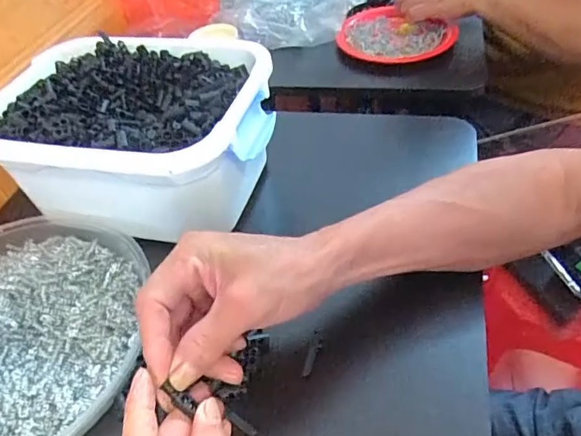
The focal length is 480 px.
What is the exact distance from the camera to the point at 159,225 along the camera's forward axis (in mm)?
447

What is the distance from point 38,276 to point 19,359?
0.07 meters

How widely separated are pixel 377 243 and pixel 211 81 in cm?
22.8

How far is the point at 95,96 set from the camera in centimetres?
46.0

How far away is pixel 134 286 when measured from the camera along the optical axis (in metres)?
0.41

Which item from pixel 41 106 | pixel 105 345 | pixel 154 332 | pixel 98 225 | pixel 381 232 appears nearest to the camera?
pixel 154 332

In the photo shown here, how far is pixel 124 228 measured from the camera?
457 millimetres

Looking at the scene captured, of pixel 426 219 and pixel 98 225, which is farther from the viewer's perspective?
pixel 98 225

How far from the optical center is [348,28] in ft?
2.35

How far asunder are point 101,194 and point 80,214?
2.10 inches

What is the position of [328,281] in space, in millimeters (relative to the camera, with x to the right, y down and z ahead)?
(25, 41, 310)

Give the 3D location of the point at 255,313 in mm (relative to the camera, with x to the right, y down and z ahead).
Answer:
(-20, 56, 281)

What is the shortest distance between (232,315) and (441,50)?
519 mm

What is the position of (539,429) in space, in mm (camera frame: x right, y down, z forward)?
(256, 217, 483)

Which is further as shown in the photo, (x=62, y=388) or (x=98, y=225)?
(x=98, y=225)

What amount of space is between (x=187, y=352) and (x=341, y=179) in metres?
0.32

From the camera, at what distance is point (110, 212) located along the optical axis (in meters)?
0.44

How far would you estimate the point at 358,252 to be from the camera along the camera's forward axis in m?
0.32

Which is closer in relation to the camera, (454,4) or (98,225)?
(98,225)

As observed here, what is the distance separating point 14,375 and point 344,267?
0.25 metres

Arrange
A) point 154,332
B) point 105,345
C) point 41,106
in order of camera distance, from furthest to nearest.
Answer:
point 41,106 → point 105,345 → point 154,332

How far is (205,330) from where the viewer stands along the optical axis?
0.906 feet

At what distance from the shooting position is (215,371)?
29.0 cm
